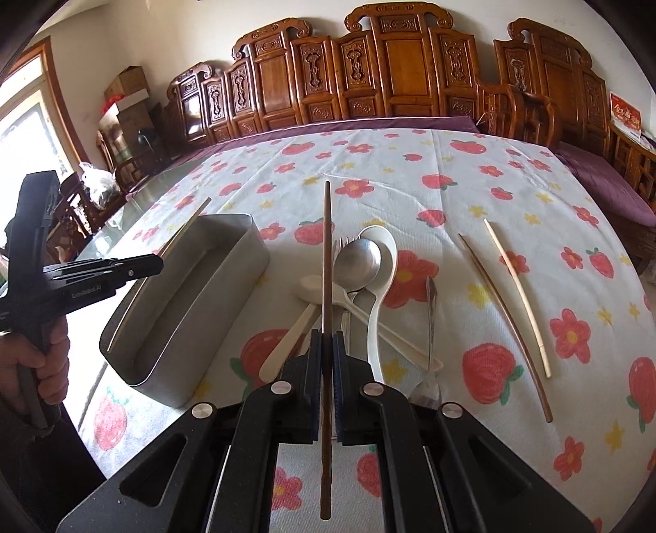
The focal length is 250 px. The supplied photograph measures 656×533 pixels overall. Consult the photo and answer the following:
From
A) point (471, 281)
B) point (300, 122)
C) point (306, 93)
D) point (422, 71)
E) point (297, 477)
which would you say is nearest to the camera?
point (297, 477)

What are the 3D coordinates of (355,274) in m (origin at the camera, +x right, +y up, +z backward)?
(0.026, 0.002, -0.226)

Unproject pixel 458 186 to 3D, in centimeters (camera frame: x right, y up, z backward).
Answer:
(19.1, 13.1, -31.3)

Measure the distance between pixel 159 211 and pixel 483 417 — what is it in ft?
2.274

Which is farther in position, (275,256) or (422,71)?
(422,71)

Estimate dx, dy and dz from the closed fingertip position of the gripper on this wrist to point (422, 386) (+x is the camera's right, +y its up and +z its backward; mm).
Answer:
(65, -40, -25)

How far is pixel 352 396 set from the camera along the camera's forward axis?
0.078 metres

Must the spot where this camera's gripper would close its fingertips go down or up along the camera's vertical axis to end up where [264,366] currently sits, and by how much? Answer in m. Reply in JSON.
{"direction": "down", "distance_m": 0.031}

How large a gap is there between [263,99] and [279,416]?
1.546m

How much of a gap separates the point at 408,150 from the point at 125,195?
5.976ft

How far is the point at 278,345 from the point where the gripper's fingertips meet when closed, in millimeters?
73

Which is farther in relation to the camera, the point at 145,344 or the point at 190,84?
the point at 190,84

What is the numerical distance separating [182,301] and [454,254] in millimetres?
309

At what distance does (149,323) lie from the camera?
245 millimetres

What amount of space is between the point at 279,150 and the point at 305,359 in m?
0.591

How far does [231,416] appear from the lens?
0.071 metres

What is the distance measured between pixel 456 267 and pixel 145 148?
6.816 feet

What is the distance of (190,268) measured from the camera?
0.990 feet

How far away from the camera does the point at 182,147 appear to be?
1513mm

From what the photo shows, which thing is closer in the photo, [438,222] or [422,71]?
[438,222]

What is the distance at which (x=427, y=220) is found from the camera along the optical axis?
0.275 m

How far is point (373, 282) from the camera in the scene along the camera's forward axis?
0.219 m

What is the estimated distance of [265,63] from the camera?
1.005 m

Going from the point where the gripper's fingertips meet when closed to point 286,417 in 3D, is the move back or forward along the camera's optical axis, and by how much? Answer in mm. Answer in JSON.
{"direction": "back", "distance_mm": 60}

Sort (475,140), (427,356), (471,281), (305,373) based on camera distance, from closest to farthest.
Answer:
(305,373) → (427,356) → (471,281) → (475,140)

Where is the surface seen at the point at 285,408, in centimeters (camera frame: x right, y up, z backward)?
(-1.3, -4.2, -7.3)

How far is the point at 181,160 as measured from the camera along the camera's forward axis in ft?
4.449
